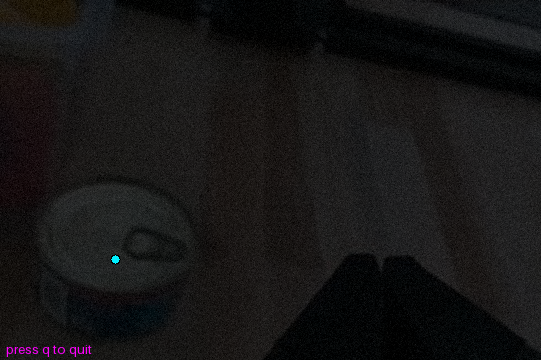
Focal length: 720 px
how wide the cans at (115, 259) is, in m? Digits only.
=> 0.079
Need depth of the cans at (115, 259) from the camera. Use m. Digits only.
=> 0.366
